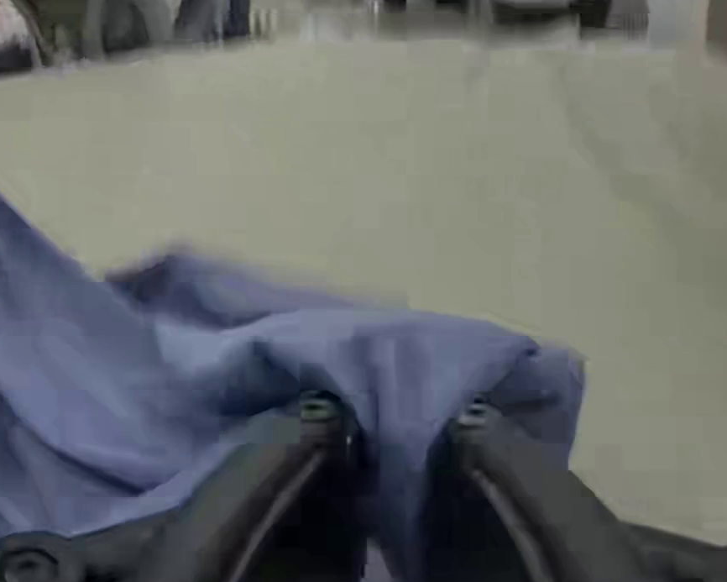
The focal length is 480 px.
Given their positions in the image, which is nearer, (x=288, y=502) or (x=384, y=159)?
(x=288, y=502)

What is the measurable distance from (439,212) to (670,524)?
0.901 ft

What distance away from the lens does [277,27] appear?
2928 millimetres

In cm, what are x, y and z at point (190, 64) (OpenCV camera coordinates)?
(-32.6, -39.3, 76.5)

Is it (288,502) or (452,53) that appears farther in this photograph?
(452,53)

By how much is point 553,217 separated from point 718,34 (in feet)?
2.322

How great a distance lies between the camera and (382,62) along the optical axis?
666 mm

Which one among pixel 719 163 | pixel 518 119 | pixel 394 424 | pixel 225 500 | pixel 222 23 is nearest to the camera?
pixel 225 500

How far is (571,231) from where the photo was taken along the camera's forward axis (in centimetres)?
34.0

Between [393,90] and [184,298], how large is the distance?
1.380 feet

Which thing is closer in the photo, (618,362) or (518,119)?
(618,362)

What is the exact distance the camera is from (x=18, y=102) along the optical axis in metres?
0.741

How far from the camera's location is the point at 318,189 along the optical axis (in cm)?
41.6

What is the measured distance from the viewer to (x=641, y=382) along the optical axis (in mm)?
240

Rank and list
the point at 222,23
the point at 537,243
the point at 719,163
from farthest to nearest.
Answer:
the point at 222,23, the point at 719,163, the point at 537,243

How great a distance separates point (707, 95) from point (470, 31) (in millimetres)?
2380

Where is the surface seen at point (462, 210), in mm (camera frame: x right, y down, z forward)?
(79, -63, 373)

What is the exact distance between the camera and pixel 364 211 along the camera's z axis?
385 millimetres

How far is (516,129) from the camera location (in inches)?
18.32

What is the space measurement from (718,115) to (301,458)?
62.3 centimetres

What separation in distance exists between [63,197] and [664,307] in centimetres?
55.0

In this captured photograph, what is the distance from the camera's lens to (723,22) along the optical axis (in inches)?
23.92

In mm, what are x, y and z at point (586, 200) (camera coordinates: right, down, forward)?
(186, -70, 365)
